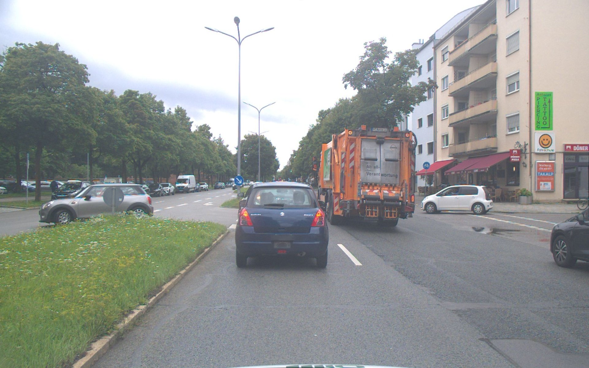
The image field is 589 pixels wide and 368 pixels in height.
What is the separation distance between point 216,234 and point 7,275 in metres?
5.95

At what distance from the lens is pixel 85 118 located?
1431 inches

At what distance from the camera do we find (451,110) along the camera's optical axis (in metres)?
47.4

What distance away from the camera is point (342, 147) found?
17.4 metres

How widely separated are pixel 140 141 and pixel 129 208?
35.8m

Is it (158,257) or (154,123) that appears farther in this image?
(154,123)

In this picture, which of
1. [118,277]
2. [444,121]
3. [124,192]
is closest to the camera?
[118,277]

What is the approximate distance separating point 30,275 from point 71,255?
221 centimetres

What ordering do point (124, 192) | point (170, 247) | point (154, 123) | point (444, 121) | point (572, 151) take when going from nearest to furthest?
point (170, 247), point (124, 192), point (572, 151), point (444, 121), point (154, 123)

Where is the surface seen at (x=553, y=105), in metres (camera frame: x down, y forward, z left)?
(-4.77, 32.60, -16.73)

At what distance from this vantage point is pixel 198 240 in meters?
10.3

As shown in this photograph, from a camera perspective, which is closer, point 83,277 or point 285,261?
point 83,277

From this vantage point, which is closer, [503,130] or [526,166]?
[526,166]

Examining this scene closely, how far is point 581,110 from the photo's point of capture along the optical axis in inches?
1287

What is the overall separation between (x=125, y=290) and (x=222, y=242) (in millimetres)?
6764

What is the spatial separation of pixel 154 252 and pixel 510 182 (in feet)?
108

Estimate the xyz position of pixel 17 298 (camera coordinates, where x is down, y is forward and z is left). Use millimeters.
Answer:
(1244, 5512, 3134)

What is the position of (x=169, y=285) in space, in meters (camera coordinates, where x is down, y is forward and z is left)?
(1.38, 6.87, 1.80)

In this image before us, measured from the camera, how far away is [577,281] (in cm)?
804

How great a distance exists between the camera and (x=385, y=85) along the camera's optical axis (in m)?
39.2

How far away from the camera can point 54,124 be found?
110 feet

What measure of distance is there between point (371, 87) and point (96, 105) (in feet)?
68.0

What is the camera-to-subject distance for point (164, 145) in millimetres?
60990
